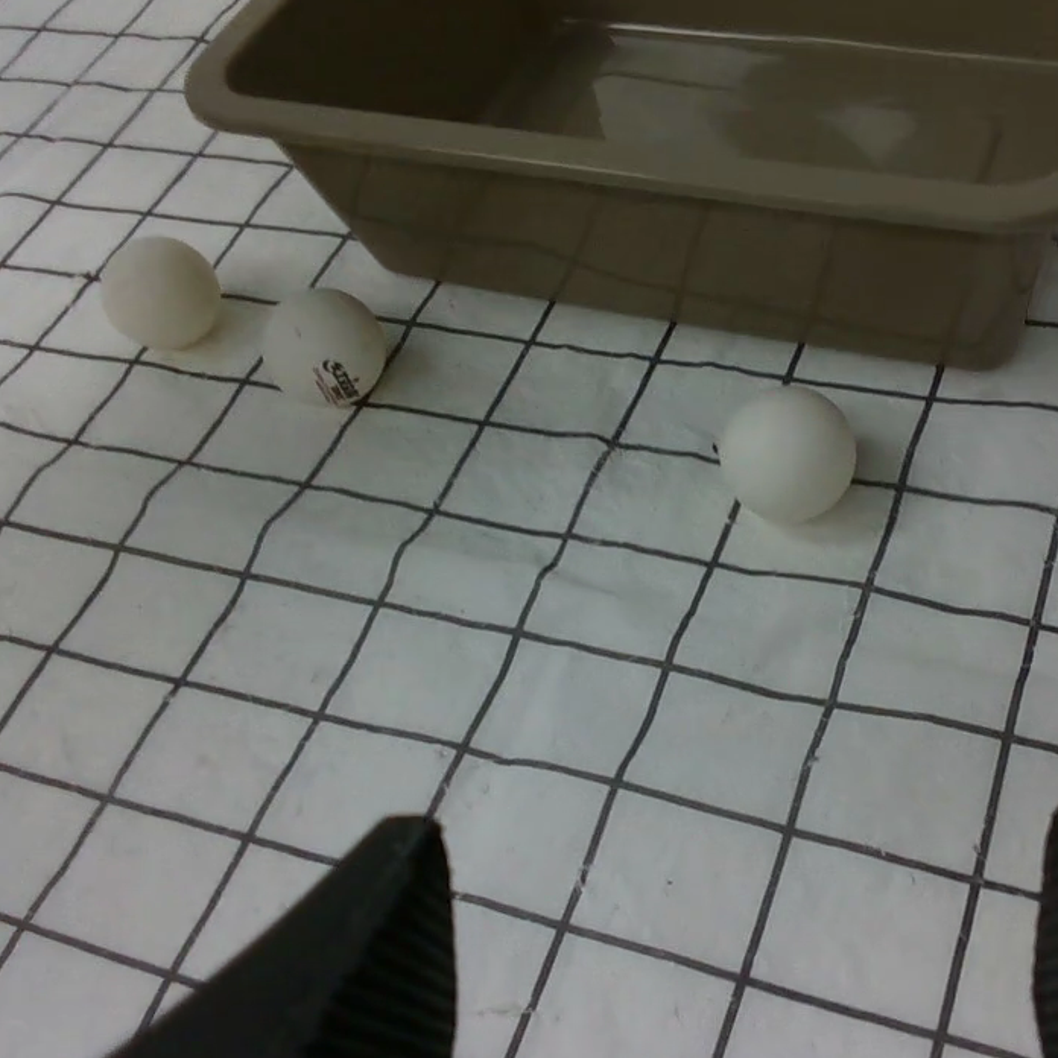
The ball seen at (791, 437) sits 39.2 cm from the camera.
The ball seen at (791, 437) is approximately 3.8 cm in width.
